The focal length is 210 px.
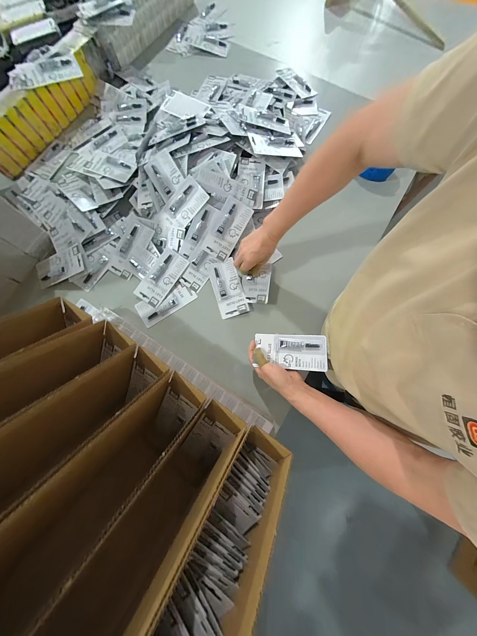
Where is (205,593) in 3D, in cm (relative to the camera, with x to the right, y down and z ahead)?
(-4.0, 33.7, 26.2)

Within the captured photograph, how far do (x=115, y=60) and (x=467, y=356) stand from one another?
1254 mm

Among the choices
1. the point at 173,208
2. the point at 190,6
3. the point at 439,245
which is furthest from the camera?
the point at 190,6

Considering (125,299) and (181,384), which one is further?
(125,299)

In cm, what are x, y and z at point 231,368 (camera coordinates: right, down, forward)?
(-1.8, 13.1, 55.8)

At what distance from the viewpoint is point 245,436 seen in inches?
14.79

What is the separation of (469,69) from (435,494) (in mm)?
436

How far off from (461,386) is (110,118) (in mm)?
1073

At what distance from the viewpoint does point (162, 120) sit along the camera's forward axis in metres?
0.686

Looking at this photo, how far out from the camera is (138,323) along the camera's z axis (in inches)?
22.74

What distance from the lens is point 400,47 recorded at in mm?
775

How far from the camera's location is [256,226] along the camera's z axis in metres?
0.640

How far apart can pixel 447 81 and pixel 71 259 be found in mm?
745

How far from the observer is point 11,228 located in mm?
524

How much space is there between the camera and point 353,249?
0.612 meters

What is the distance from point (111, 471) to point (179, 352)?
0.277 metres

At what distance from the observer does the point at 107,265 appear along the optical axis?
1.987 ft

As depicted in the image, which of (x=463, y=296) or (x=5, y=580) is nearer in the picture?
(x=463, y=296)

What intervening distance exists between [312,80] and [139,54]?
0.635 meters

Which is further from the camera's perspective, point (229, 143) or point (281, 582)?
point (281, 582)

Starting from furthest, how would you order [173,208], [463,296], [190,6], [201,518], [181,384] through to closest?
[190,6]
[173,208]
[181,384]
[201,518]
[463,296]

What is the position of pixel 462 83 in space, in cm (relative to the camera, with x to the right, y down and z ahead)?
(19.4, -20.3, 18.6)

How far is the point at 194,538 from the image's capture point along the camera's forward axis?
25.1 centimetres
